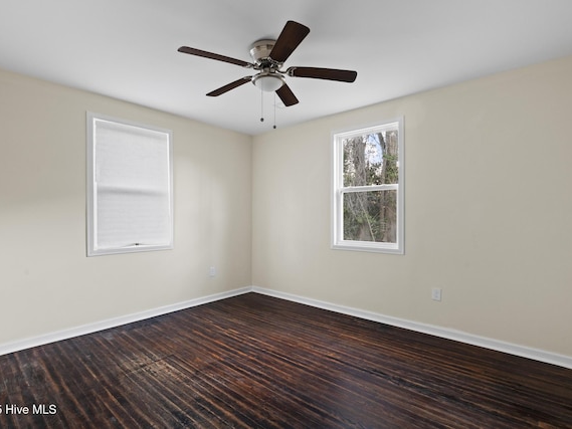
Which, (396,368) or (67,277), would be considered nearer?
(396,368)

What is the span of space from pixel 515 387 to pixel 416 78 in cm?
264

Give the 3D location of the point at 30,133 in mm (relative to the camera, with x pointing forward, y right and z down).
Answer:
(2906, -2370, -756)

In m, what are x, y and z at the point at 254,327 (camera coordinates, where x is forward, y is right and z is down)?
(3.43, -0.34, 1.24)

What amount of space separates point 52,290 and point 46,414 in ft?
4.70

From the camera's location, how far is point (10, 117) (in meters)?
2.80

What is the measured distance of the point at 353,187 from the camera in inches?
155

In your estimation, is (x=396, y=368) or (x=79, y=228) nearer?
(x=396, y=368)

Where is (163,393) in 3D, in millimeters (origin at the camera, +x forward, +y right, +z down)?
(2154, -844, 1231)

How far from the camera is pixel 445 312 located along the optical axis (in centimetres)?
313

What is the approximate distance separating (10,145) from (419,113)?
3.94 m

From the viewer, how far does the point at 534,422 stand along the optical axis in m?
1.84

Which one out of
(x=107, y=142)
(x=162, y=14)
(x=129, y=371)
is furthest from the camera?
(x=107, y=142)

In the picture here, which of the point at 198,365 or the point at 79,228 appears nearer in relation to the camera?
the point at 198,365

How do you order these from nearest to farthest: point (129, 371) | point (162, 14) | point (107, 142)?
point (162, 14) → point (129, 371) → point (107, 142)

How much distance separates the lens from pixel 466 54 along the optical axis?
2.51 metres

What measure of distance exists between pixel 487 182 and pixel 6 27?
3.97 metres

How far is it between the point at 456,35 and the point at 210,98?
7.84 feet

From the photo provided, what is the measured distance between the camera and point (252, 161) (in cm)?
506

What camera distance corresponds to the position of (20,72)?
9.24 ft

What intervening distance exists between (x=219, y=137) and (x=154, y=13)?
257cm

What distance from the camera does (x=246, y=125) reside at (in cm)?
443

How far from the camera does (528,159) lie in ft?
8.82
